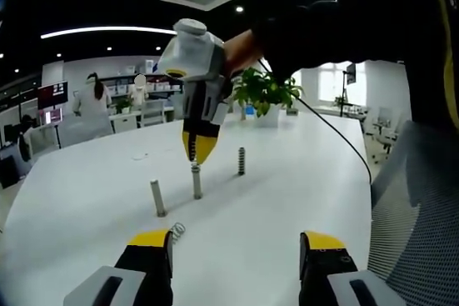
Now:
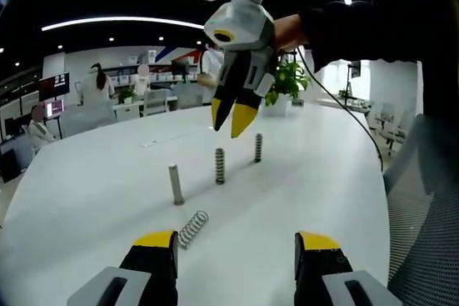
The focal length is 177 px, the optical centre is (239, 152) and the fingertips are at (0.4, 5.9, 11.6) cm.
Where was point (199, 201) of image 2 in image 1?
[181, 212]
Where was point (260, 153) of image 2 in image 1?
[243, 166]
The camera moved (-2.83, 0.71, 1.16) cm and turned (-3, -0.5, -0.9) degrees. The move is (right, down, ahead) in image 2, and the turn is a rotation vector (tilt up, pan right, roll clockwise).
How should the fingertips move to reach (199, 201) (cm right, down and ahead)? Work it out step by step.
Match in image 1: (181, 212)
Lens distortion: too large to triangulate
Depth ≈ 23.9 cm
Right of the camera ≈ -5.6 cm
Down from the camera ≈ 6.9 cm
Offset = (right, down, depth) − fingertips = (-5.6, 6.9, 23.9) − (0.4, 5.9, 11.6) = (-6.0, 1.0, 12.3) cm
Between the fingers? no
